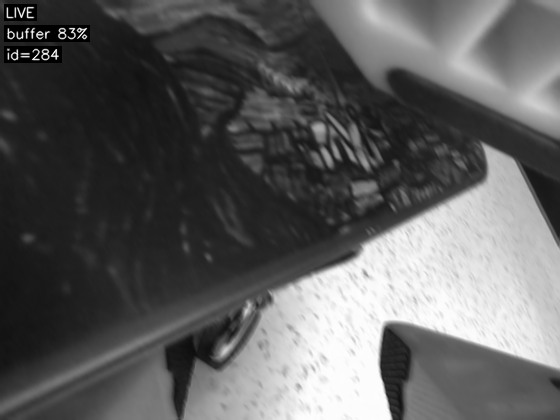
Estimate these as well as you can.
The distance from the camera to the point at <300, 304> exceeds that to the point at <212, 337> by 32mm.
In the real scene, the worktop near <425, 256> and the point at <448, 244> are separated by 37mm, point to point.
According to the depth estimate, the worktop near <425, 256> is 218mm from the camera.
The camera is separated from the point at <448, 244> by 244mm.
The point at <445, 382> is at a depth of 61mm.
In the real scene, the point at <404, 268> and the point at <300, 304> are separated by 85mm, point to point.
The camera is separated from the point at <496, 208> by 339mm.
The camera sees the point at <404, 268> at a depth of 198mm.
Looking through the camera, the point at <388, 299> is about 179mm away.
